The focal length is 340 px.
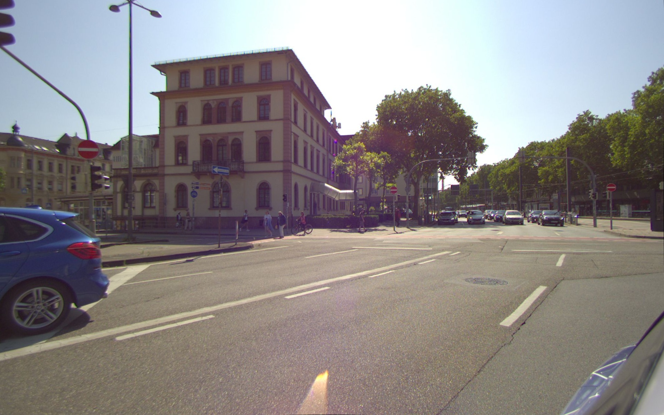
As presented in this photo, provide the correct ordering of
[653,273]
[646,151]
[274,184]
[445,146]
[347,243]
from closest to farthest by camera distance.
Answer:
1. [653,273]
2. [347,243]
3. [274,184]
4. [445,146]
5. [646,151]

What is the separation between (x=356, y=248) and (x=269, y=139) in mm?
20439

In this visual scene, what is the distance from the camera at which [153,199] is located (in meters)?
35.8

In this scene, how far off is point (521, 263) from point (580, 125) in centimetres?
7567

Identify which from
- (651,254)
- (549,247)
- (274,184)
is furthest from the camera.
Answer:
(274,184)

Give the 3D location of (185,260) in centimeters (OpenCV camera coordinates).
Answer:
(-468, 181, 1133)

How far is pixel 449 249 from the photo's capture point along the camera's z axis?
42.8 feet

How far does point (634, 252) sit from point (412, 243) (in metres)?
7.59

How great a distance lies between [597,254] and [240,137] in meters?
28.3

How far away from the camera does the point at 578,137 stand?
67296mm

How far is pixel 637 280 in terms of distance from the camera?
7.00 m

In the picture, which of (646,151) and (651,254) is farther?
(646,151)

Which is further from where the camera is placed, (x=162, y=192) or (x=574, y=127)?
(x=574, y=127)

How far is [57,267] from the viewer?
4314mm

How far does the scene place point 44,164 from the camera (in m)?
73.6

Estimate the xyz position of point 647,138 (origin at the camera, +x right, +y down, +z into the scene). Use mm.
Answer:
(45585, -8953, 48976)

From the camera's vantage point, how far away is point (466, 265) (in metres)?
8.97

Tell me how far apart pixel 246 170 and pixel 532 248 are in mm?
25167

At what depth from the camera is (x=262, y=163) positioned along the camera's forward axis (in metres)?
31.9

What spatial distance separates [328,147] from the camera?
1903 inches

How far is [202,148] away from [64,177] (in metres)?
65.0

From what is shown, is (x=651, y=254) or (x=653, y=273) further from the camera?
(x=651, y=254)

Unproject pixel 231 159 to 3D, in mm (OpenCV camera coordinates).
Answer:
(-9190, -4005, 32698)
